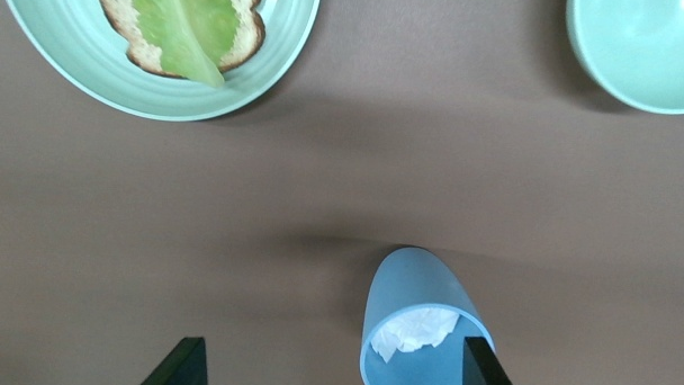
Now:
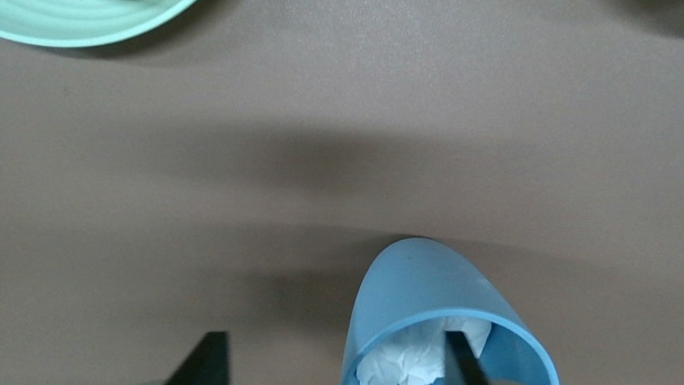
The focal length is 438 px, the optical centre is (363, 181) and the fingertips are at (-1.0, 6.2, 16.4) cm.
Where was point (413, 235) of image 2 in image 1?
[411, 245]
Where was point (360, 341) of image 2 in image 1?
[373, 321]
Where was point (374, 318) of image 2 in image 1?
[381, 307]
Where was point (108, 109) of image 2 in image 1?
[206, 157]
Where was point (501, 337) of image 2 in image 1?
[466, 318]
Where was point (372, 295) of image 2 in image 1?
[380, 291]
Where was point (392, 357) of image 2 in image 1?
[393, 331]
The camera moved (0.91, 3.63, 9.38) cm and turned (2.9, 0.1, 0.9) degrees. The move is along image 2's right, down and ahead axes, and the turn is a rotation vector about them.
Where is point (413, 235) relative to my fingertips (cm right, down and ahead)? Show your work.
Match in image 1: (411, 245)
Lens distortion: small
Without the rotation = (411, 245) rotated by (-2.9, -0.1, -0.9) degrees = (412, 267)
Parallax in y = 267 − 235 = 32 px
Pixels from centre = 267 − 181 = 86 px
Depth = (focal length × move down − pixels from centre × move ahead) ÷ parallax = (438 × 3.63 − 86 × 9.38) ÷ 32 = (1589.94 − 806.68) ÷ 32 = 783.26 ÷ 32 = 24.5 cm
Right of the camera = (x − centre x) × depth ÷ focal length = (413 − 363) × 24.5 ÷ 438 = 2.8 cm
Down from the camera = (y − centre y) × depth ÷ focal length = (235 − 181) × 24.5 ÷ 438 = 3.0 cm
From the fingertips = (right, down, depth) − fingertips = (2.8, 3.0, 24.5) − (-1.0, 6.2, 16.4) = (3.8, -3.2, 8.1) cm
Between the fingers? no
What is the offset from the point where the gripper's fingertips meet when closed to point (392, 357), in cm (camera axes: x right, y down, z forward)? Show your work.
Match in image 1: (393, 331)
Lens distortion: small
Without the rotation = (393, 331) rotated by (-2.9, -0.1, -0.9) degrees = (395, 356)
Parallax in x = 395 − 392 = 3 px, too small to triangulate
Estimated depth ≈ 20.5 cm
Right of the camera = (x − centre x) × depth ÷ focal length = (392 − 363) × 20.5 ÷ 438 = 1.4 cm
Down from the camera = (y − centre y) × depth ÷ focal length = (357 − 181) × 20.5 ÷ 438 = 8.2 cm
From the fingertips = (right, down, depth) − fingertips = (1.4, 8.2, 20.5) − (-1.0, 6.2, 16.4) = (2.4, 2.0, 4.1) cm
Between the fingers? no
